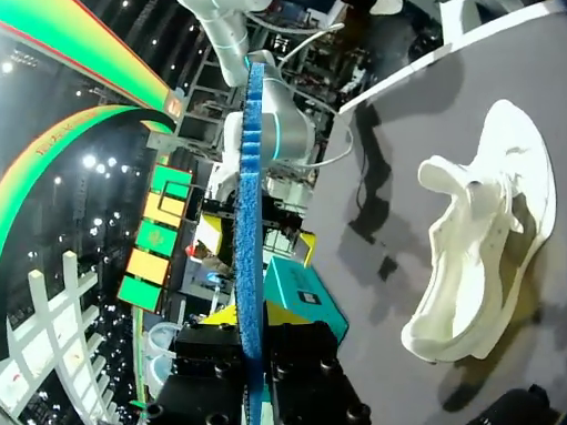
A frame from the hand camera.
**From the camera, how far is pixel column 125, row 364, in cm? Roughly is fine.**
approx. 515 cm

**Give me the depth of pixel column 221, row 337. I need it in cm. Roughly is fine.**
approx. 7 cm

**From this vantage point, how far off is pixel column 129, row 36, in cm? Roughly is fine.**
approx. 310 cm

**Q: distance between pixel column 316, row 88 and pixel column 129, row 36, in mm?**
approx. 4387 mm

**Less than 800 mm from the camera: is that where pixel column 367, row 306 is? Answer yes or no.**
yes

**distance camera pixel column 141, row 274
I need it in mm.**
approx. 5721 mm

